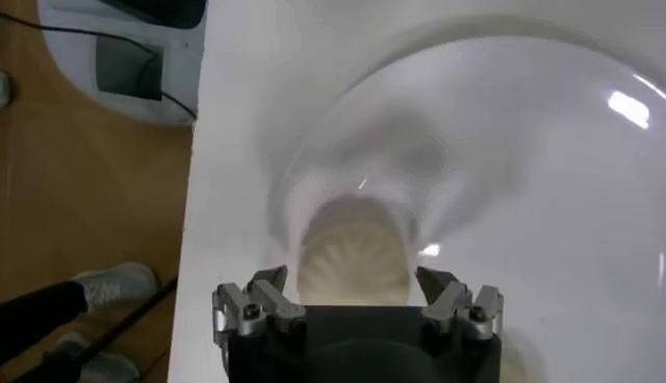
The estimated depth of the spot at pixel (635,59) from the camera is twenty-three centimetres.
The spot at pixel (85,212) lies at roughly one hundred nine centimetres from the camera.
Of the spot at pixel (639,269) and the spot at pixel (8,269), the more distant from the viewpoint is the spot at pixel (8,269).
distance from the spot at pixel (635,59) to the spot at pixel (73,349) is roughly one hundred forty-two centimetres
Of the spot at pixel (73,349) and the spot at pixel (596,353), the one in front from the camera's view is the spot at pixel (596,353).
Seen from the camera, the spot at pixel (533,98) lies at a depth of twenty-two centimetres.
